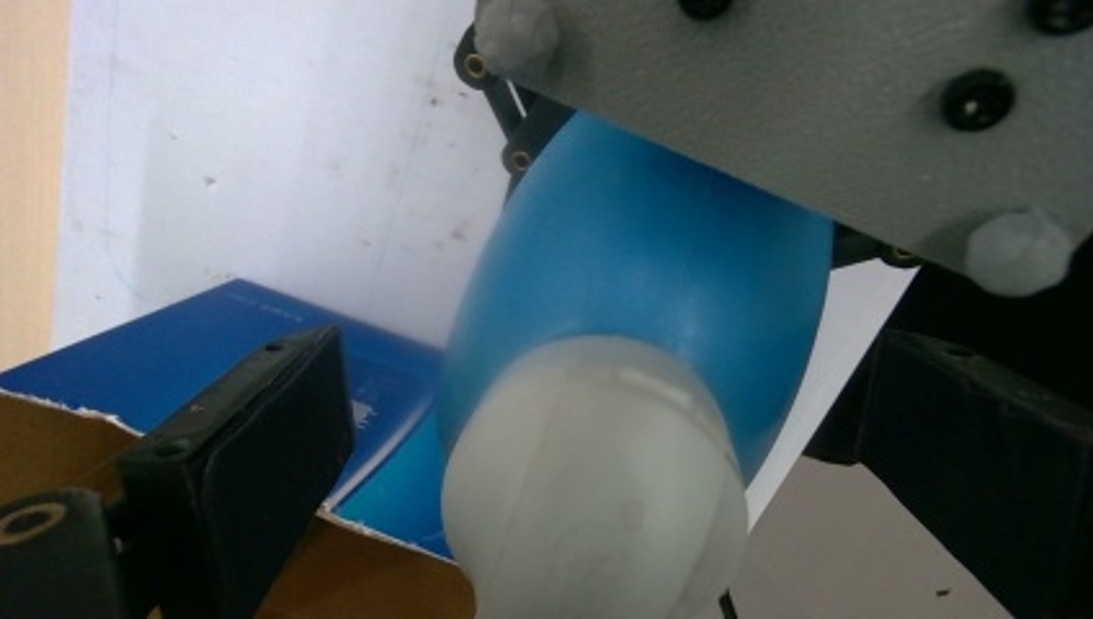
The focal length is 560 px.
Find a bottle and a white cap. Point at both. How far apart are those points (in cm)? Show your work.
Bottle: at (640, 315), depth ~ 6.5 cm
White cap: at (596, 504), depth ~ 4.9 cm
Offset in the image plane ~ 1.8 cm
Depth offset = 6.5 - 4.9 = 1.6 cm
Total distance = sqrt(offset in the image plane**2 + depth offset**2) = sqrt(1.8**2 + 1.6**2) = 2.4 cm
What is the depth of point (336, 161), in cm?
32.8
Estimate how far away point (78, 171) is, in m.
0.34
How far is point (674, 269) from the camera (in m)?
0.07
